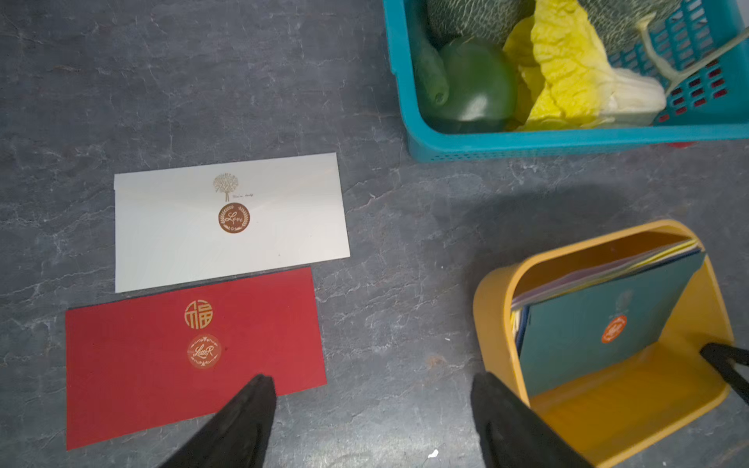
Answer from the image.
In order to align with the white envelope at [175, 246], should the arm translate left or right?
left
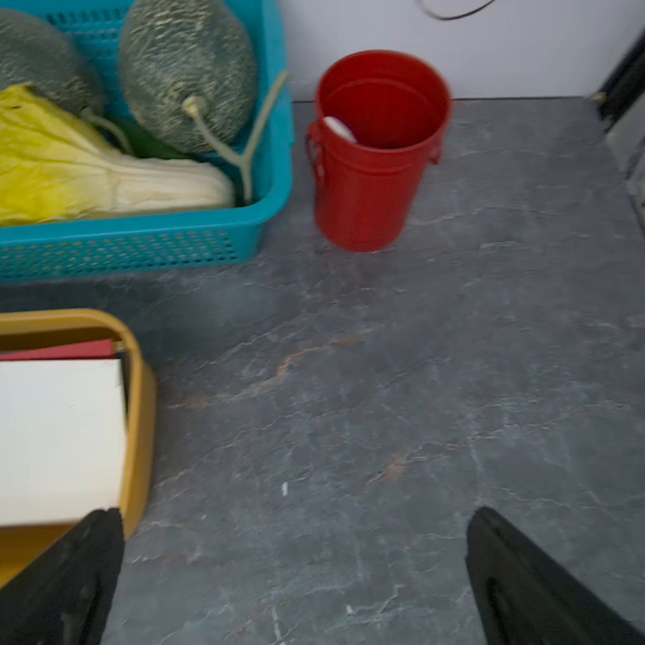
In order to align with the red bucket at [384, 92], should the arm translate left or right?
right
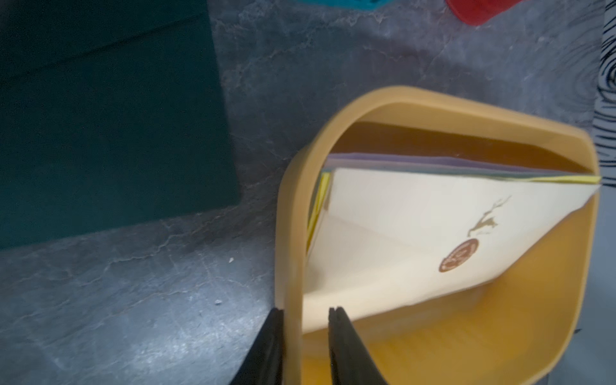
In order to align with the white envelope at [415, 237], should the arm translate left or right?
right
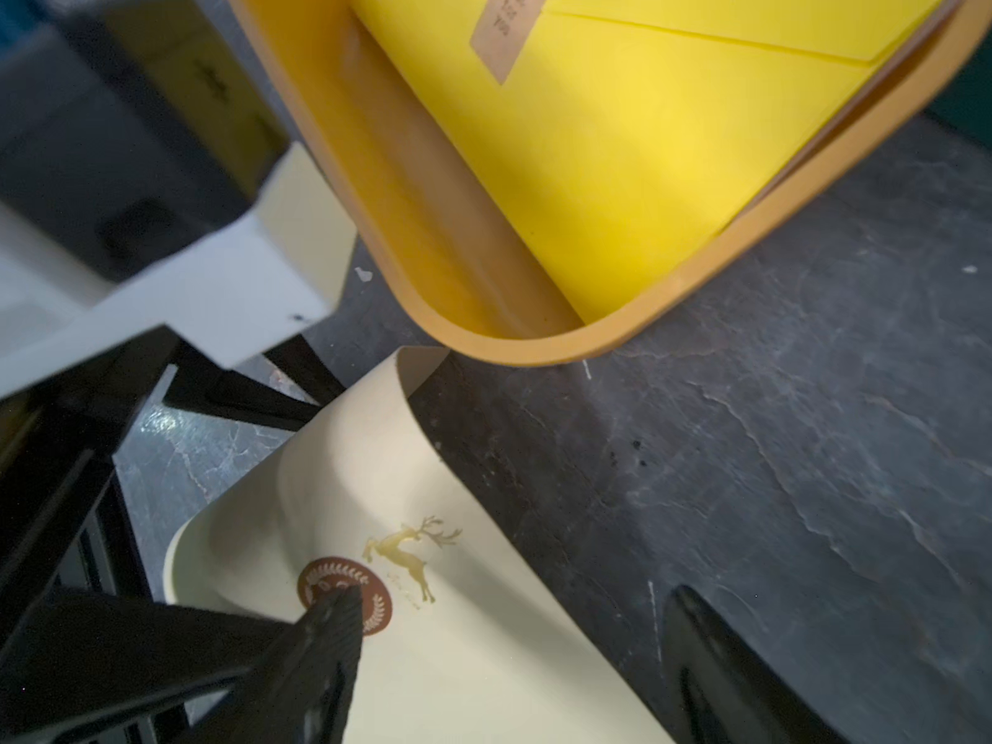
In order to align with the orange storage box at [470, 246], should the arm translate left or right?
left
